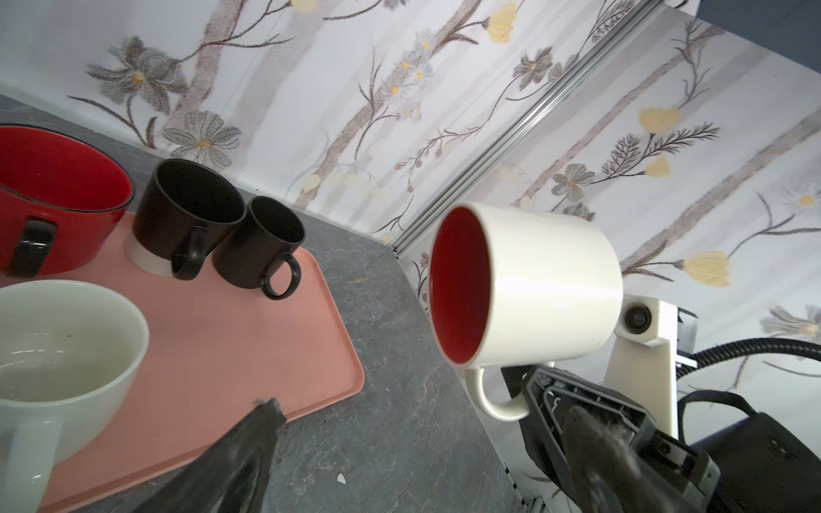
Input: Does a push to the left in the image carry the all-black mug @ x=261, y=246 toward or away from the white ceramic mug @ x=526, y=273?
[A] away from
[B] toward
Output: [A] away from
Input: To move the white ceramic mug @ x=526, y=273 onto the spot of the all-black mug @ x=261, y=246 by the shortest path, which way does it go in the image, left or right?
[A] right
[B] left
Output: [B] left
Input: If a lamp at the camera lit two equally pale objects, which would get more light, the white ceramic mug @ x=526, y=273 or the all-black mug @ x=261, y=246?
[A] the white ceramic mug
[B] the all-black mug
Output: [A] the white ceramic mug
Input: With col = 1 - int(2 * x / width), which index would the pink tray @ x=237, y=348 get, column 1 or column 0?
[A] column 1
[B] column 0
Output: [A] column 1
